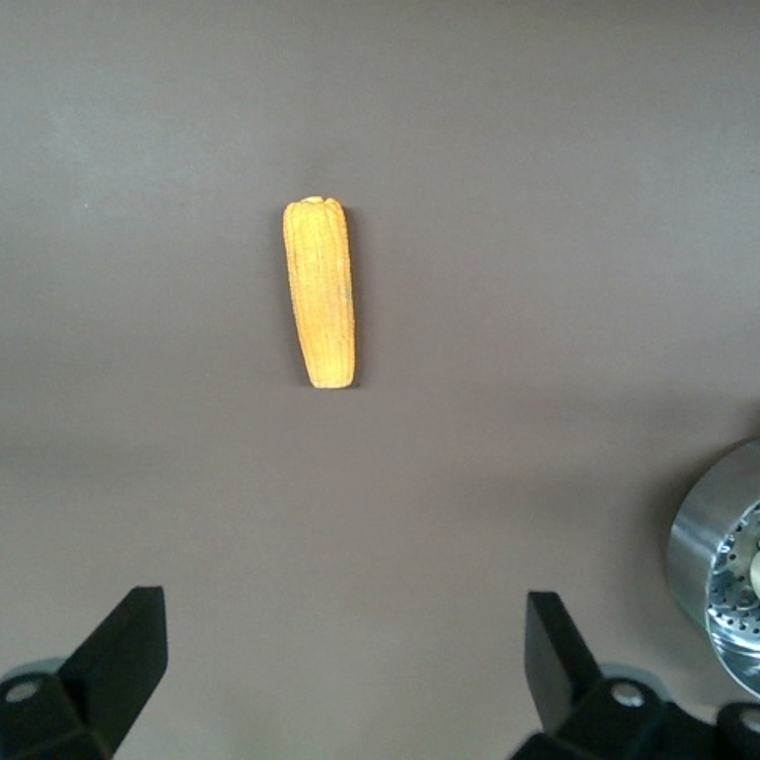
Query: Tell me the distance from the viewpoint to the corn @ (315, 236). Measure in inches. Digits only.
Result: 18.7
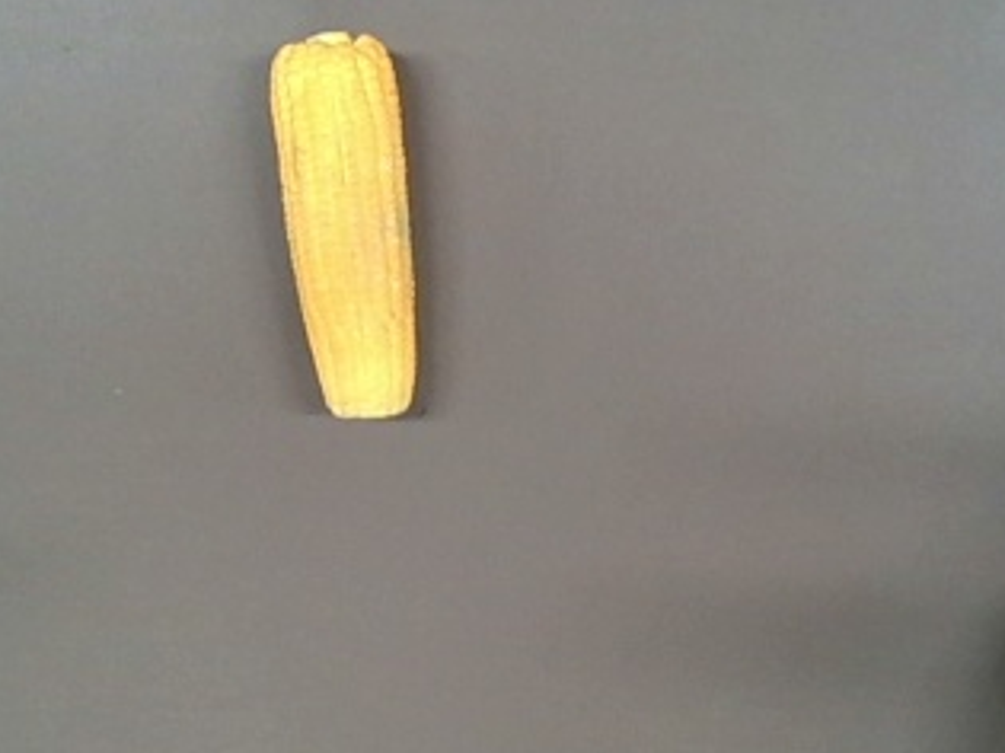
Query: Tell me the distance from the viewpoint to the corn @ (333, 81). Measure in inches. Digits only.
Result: 18.6
